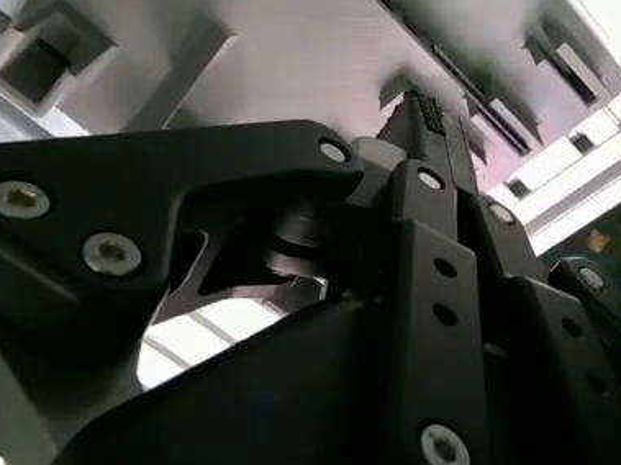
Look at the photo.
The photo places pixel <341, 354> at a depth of 3.2 in.
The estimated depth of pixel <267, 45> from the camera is 11.4 in.
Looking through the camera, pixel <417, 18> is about 10.8 in away.
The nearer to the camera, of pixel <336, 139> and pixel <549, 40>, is pixel <336, 139>.
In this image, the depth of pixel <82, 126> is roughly 13.0 in.
